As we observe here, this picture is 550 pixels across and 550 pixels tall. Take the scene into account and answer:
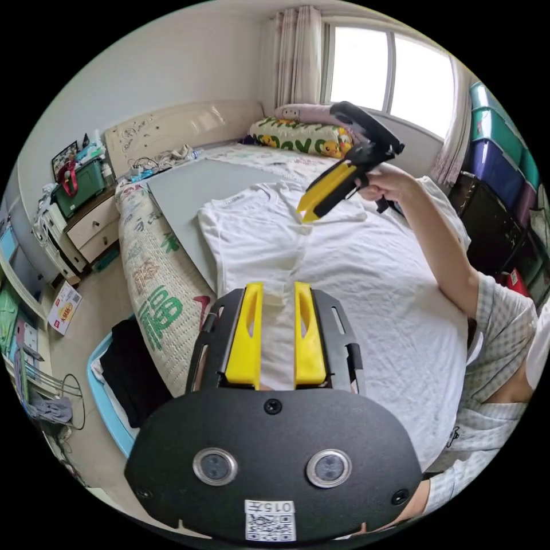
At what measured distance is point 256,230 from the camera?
1.513 feet

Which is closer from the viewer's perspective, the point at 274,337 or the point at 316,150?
the point at 274,337

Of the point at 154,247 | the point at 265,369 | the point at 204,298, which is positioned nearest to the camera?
the point at 265,369

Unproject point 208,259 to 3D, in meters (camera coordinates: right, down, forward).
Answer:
(-0.178, -0.055, 0.394)

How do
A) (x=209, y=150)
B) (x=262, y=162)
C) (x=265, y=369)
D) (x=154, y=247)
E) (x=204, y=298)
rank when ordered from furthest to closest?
(x=209, y=150)
(x=262, y=162)
(x=154, y=247)
(x=204, y=298)
(x=265, y=369)

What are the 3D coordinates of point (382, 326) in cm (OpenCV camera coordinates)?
(22.0, 9.5, 28.6)

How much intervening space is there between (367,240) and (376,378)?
39.2 centimetres

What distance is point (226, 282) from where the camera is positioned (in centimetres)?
34.8

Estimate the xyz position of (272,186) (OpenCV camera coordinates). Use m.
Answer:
(-0.021, -0.438, 0.673)

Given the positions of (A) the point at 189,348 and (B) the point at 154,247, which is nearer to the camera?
(A) the point at 189,348

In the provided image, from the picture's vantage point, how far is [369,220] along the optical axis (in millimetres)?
533

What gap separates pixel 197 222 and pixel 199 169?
908mm

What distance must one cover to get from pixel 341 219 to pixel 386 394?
0.524 m

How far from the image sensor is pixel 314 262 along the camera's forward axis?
0.389 metres

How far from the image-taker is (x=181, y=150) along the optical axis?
4.563 feet

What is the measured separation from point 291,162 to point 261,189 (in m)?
0.733

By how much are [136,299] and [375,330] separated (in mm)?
615

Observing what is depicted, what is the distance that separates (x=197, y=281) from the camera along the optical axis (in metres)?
0.372

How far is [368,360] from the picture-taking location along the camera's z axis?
0.247 meters

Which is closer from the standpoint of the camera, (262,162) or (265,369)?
(265,369)

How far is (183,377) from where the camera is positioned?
0.240 m

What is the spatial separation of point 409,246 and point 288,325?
0.525 metres

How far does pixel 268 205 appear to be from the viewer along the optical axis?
0.558 m
